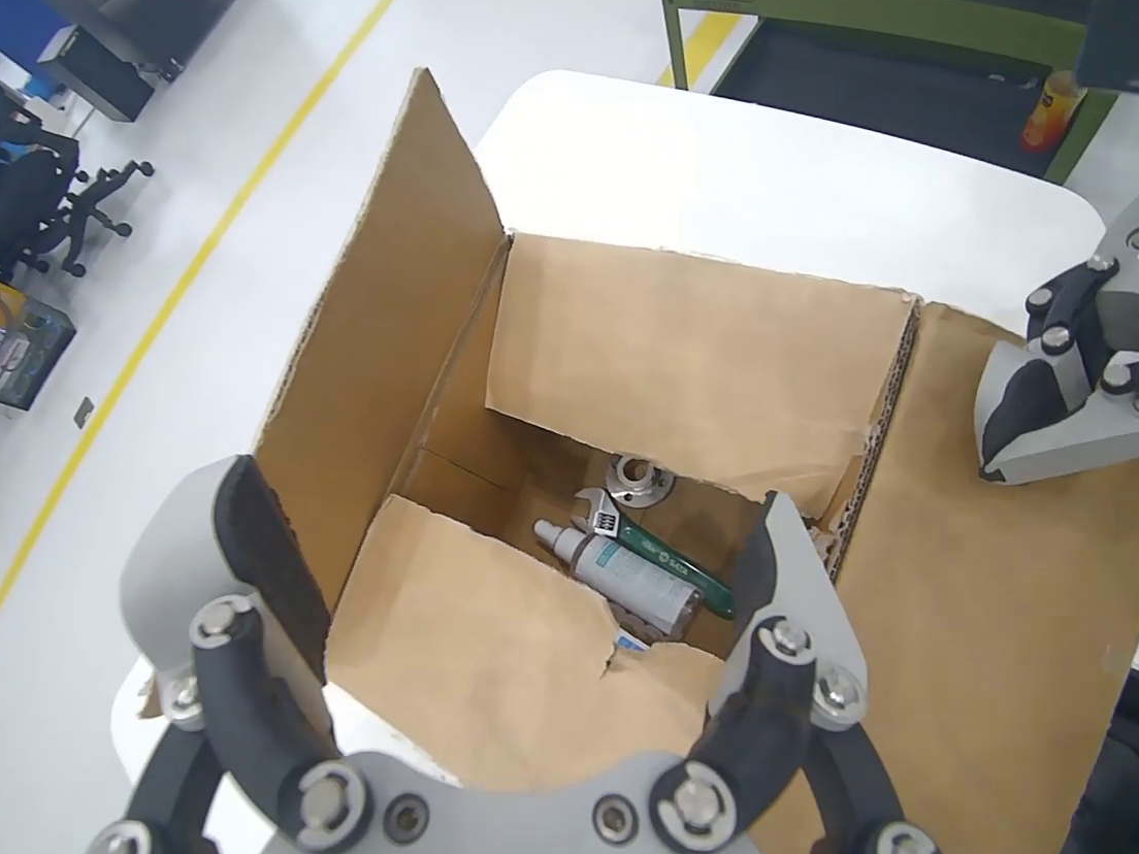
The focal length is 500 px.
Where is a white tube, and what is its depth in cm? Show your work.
Position in the image: (622, 581)
Endpoints: (540, 520), (690, 618)
Size in the image = sqrt((690 - 540)**2 + (618 - 520)**2) = 179 px
Actual size ~ 13.7 cm
Depth = focal length * actual size / size in the image = 500 * 13.7 / 179 = 38.3 cm
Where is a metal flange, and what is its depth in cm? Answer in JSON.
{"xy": [640, 479], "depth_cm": 39.8}
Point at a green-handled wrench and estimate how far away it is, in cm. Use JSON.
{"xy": [675, 558], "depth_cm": 37.3}
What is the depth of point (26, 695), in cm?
164.7
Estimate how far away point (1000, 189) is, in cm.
35.7
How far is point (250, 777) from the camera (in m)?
0.064
